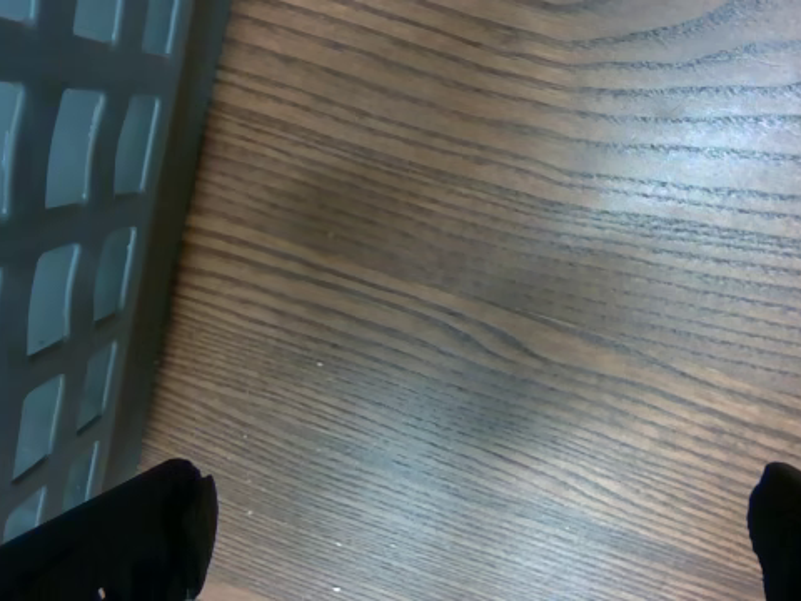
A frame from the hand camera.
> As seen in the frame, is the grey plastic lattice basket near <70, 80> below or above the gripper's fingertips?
above
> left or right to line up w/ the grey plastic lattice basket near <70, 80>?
left
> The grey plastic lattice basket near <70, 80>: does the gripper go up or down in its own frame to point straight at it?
up
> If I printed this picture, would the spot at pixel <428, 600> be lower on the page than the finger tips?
yes
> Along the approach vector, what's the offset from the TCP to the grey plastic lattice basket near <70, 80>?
approx. 44 millimeters
